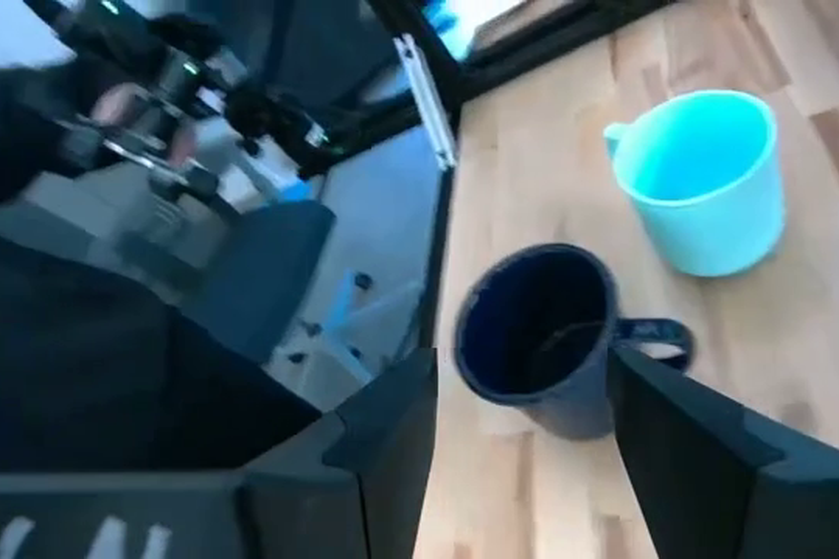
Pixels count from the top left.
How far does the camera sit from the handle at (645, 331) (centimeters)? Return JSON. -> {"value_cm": 27.3}
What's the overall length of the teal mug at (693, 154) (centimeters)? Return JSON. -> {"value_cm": 11.3}
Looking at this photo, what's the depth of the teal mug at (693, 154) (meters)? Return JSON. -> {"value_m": 0.329}
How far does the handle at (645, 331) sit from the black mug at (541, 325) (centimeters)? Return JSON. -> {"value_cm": 9.6}
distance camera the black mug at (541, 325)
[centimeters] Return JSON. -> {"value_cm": 35.7}
